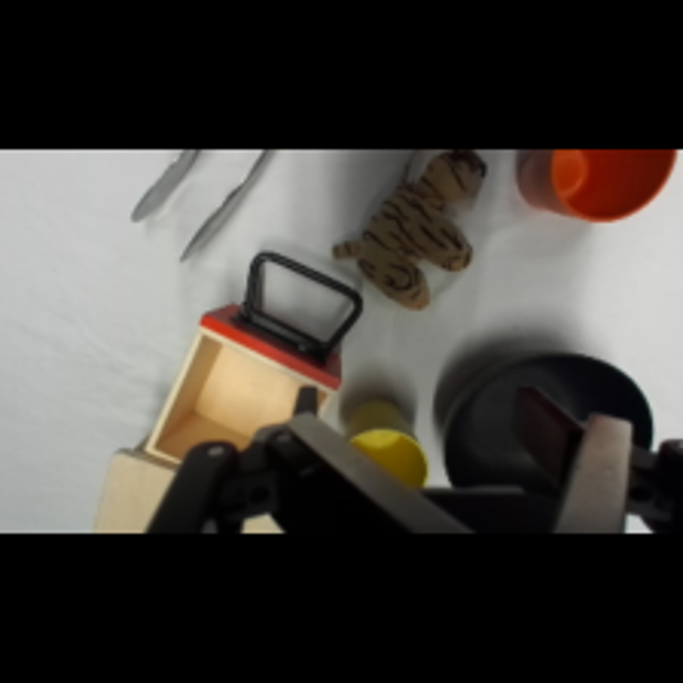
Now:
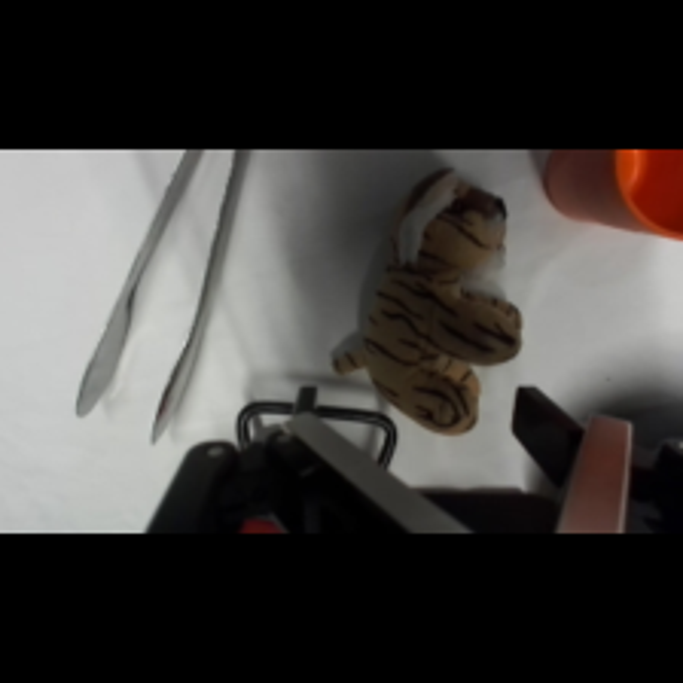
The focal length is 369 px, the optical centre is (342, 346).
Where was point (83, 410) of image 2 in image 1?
[136, 218]
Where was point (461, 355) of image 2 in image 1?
[426, 249]
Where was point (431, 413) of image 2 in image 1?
[394, 280]
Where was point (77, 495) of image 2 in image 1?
[96, 291]
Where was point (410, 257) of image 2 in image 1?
[414, 178]
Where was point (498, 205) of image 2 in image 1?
[481, 166]
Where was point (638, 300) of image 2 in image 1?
[551, 277]
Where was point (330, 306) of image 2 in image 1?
[345, 207]
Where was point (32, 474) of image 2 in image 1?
[64, 261]
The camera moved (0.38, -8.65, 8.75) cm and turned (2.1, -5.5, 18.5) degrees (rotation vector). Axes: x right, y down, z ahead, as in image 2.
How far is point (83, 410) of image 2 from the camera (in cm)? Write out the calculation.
In image 1: (136, 218)
Lens distortion: small
Without the rotation = (136, 218) rotated by (-2.1, 5.5, -18.5) degrees = (156, 301)
Parallax in y = 301 - 410 = -109 px
Pixels from centre = 301 - 346 = -45 px
Depth = (focal length * move down - pixels from centre * move ahead) / parallax = (369 * (-8.65) - (-45) * 8.75) / (-109) = (-3191.85 - (-393.75)) / (-109) = -2798.1 / (-109) = 25.7 cm
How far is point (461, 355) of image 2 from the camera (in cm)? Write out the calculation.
In image 1: (426, 249)
Lens distortion: small
Without the rotation = (426, 249) rotated by (-2.1, 5.5, -18.5) degrees = (429, 234)
Parallax in y = 234 - 355 = -121 px
Pixels from centre = 234 - 346 = -112 px
Depth = (focal length * move down - pixels from centre * move ahead) / parallax = (369 * (-8.65) - (-112) * 8.75) / (-121) = (-3191.85 - (-980)) / (-121) = -2211.85 / (-121) = 18.3 cm
